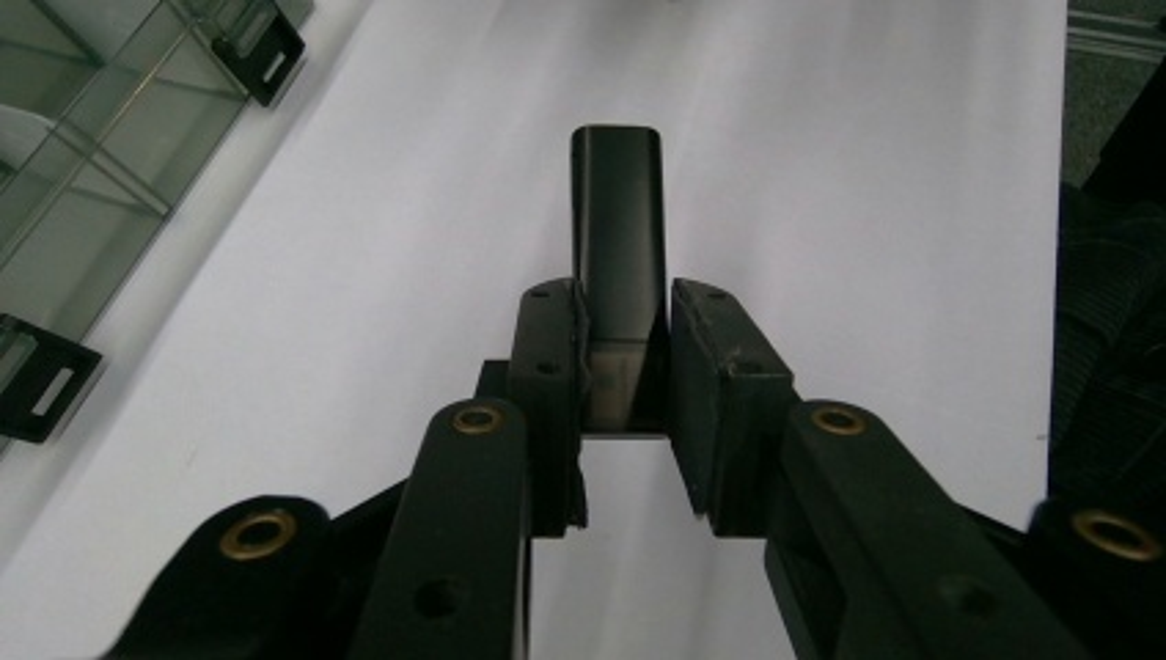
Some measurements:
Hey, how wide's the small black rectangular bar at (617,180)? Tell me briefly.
To fit around the small black rectangular bar at (617,180), the fingers should spread 14 millimeters.
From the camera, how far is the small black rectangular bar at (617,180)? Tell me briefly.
The small black rectangular bar at (617,180) is at a depth of 101 millimeters.
